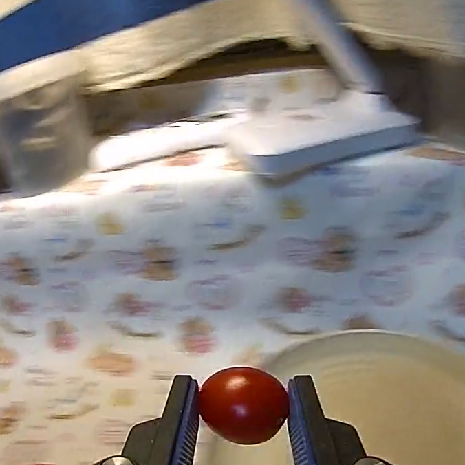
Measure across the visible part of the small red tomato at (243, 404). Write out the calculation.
Actual span ≈ 2.2 cm
Endpoints: (243, 366), (243, 444)
Span in pixels = 444 − 366 = 78 px
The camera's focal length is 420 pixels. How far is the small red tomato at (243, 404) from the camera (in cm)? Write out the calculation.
Distance from the camera = focal length × actual span ÷ span in pixels = 420 × 2.2 ÷ 78 = 11.8 cm
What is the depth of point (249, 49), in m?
0.342
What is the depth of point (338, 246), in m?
0.294
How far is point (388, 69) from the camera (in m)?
0.273
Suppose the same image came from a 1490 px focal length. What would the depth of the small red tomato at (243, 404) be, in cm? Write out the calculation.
Distance from the camera = focal length × actual span ÷ span in pixels = 1490 × 2.2 ÷ 78 = 42.0 cm
